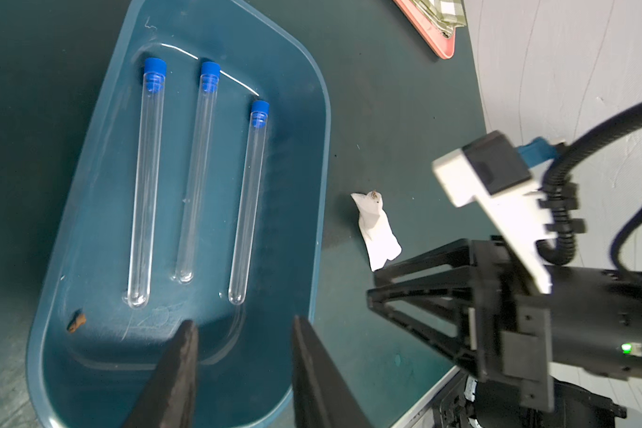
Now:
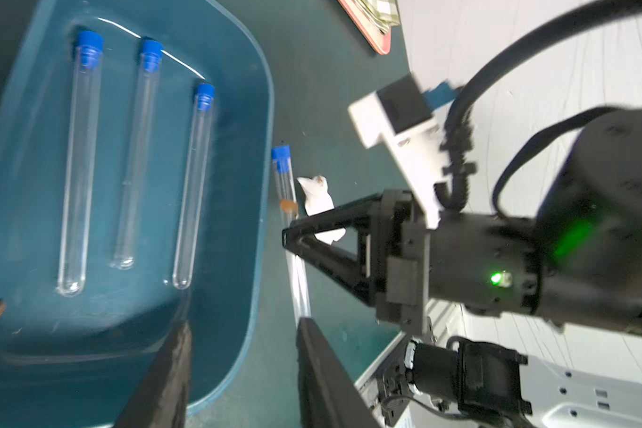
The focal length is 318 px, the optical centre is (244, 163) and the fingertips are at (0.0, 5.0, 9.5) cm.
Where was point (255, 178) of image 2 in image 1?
[312, 199]
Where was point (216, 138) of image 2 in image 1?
[270, 155]
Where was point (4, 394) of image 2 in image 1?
[80, 396]
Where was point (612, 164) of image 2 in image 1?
out of view
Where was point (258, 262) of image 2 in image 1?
[314, 284]
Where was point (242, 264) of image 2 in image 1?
[297, 287]
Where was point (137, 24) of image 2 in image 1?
[197, 46]
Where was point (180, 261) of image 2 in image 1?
[235, 277]
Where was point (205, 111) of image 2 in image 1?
[260, 128]
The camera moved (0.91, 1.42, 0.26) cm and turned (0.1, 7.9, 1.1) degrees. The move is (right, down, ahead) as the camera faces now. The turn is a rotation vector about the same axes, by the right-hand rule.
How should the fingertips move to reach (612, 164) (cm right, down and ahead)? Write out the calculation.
Match in image 1: out of view, so can't triangulate
Depth ≈ 13.6 cm
Right of the camera ≈ 15.9 cm
Down from the camera ≈ 0.1 cm
From the fingertips = (right, down, depth) − fingertips = (15.9, 0.1, 13.6) − (0.0, 5.0, 9.5) = (15.9, -4.9, 4.1) cm
Would closing now pinch that exact spot? no
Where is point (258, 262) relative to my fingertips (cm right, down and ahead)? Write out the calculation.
Match in image 1: (314, 284)
Lens distortion: small
With the camera's turn undone = (314, 284) rotated by (-0.1, -7.9, -1.1) degrees = (271, 281)
Disparity in y = 281 − 262 = 19 px
Pixels from centre = 281 − 163 = 118 px
Depth = (focal length × move down − pixels from centre × move ahead) ÷ disparity = (318 × 1.42 − 118 × 0.26) ÷ 19 = (451.56 − 30.68) ÷ 19 = 420.88 ÷ 19 = 22.2 cm
Right of the camera ≈ 1.0 cm
Down from the camera ≈ 6.4 cm
From the fingertips = (right, down, depth) − fingertips = (1.0, 6.4, 22.2) − (0.0, 5.0, 9.5) = (1.0, 1.4, 12.7) cm
Would closing now pinch that exact spot? no
